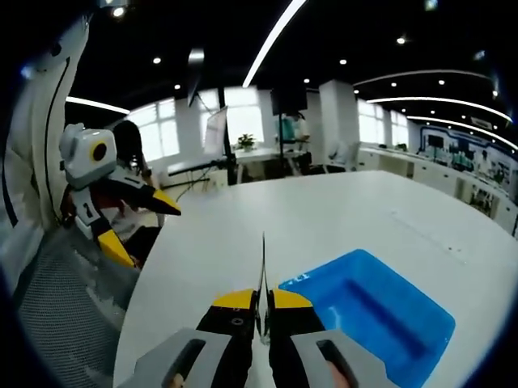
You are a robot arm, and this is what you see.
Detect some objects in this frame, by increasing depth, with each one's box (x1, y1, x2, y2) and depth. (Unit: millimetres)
- black monitor: [271, 82, 308, 116], 1529 mm
- white desk: [236, 148, 304, 183], 2043 mm
- white cabinet: [357, 150, 380, 171], 2654 mm
- green potted plant: [236, 133, 255, 151], 2935 mm

